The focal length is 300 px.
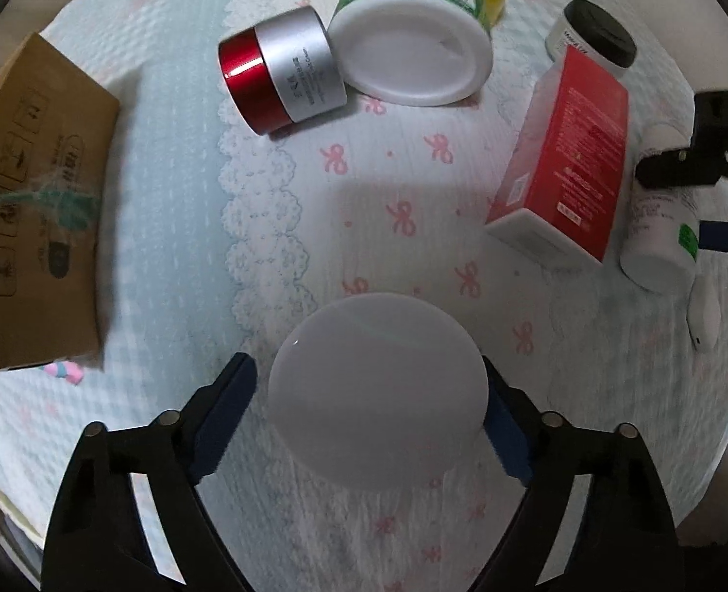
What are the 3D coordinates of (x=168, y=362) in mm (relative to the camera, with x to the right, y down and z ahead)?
(-89, 32, 113)

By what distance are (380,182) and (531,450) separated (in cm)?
10.3

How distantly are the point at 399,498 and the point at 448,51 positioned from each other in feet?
0.610

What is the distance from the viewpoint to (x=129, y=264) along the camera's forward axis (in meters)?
0.113

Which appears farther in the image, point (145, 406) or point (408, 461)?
point (145, 406)

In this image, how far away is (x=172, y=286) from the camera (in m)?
0.113

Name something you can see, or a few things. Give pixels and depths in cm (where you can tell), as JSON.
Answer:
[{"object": "red box", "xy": [564, 156]}, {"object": "large green-labelled white tub", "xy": [413, 54]}, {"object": "small white case", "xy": [704, 316]}, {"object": "red-and-silver cream jar", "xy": [282, 83], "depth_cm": 8.2}, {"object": "black-lidded jar", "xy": [598, 29]}, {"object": "round white jar", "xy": [379, 387], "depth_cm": 8.2}]

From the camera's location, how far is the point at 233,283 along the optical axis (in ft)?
0.366

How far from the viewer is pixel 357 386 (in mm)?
82

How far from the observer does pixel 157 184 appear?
0.112 metres

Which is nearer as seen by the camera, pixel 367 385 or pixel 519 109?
pixel 367 385

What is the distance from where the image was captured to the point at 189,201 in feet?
0.366

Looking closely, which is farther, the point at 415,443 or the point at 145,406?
the point at 145,406

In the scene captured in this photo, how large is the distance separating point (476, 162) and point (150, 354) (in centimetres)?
16.9

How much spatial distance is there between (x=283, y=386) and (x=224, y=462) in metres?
0.074

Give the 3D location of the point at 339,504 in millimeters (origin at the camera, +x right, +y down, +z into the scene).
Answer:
(-11, 94, 110)

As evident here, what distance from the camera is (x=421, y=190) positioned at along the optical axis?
0.353 feet

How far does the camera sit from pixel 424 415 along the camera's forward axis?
8.2 centimetres
